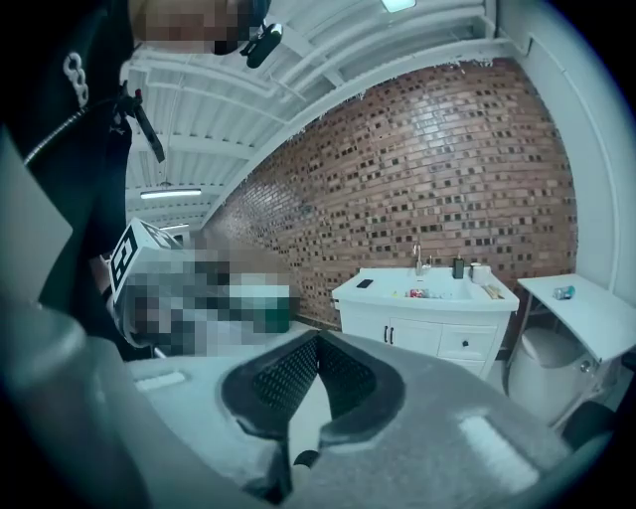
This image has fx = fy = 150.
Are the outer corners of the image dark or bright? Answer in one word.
Dark
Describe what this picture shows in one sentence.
A fisheye view past a gripper with dark, textured jaws shows a room with a white sink cabinet against a brick wall, a white table to the right, and a partly visible person in dark clothing on the left near a blurred-out area.
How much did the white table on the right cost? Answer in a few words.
Can't tell from the photo.
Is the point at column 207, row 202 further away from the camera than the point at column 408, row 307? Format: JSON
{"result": true}
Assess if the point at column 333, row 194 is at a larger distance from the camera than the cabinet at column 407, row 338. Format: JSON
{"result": true}
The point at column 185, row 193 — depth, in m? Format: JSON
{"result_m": 2.20}
